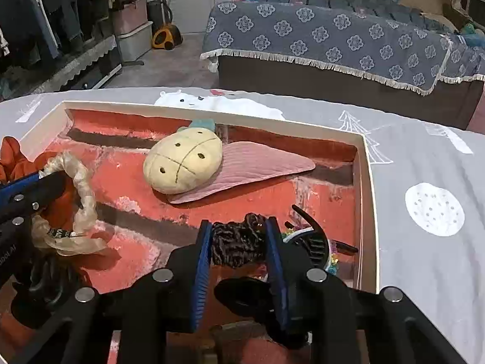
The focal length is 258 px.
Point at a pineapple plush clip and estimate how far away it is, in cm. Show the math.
Location: (184, 161)
Endpoints: (144, 176), (223, 143)
Size in the image = sqrt((223 - 144)^2 + (176 - 143)^2) = 86 px
Actual size: about 5.9 cm
Depth = focal length * actual size / size in the image = 258 * 5.9 / 86 = 17.7 cm
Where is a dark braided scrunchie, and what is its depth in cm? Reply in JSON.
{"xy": [238, 241], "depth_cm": 11.5}
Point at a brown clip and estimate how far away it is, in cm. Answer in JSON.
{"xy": [210, 362], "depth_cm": 7.8}
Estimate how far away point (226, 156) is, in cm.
18.0
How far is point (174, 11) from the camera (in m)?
2.79
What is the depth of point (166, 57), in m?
2.45
